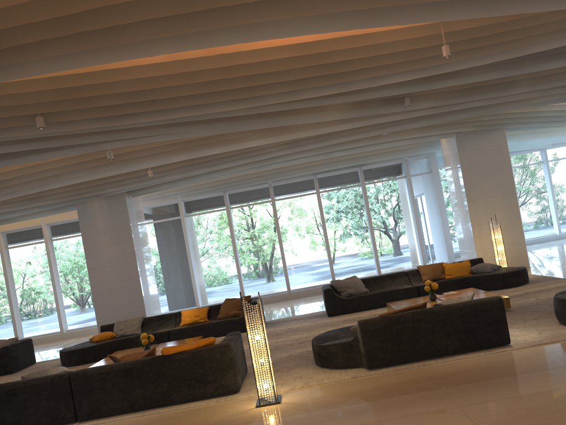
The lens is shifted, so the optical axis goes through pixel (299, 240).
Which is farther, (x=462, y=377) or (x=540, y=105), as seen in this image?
(x=540, y=105)

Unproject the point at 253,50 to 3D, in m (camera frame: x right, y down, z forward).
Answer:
(-0.56, -2.30, 5.94)

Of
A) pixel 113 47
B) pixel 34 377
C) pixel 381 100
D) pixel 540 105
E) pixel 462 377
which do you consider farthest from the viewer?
pixel 540 105

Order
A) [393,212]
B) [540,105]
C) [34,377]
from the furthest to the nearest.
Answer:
[393,212] > [540,105] > [34,377]

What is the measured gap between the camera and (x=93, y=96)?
6.01 meters

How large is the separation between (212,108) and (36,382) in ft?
13.0

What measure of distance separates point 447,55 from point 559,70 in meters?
3.62

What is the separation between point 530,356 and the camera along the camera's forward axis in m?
5.11

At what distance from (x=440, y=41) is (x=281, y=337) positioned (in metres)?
5.27

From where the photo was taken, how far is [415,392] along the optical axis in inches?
182

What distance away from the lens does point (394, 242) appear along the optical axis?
14.8 meters

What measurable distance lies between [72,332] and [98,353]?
5864 millimetres

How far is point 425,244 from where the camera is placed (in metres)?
14.8

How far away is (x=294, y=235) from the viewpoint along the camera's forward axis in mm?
14857

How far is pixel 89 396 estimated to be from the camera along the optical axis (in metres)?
5.56

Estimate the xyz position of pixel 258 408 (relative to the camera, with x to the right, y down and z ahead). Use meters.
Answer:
(-0.42, 1.70, 5.00)

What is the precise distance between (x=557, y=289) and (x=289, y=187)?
8.35 m

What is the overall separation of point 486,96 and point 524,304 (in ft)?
11.9

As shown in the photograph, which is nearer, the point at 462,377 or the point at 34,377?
the point at 462,377

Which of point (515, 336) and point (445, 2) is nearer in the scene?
point (445, 2)

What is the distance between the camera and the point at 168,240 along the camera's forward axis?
48.8 ft

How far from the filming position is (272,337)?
8.77 m

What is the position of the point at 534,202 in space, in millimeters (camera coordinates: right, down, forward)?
(8962, -1470, 18709)
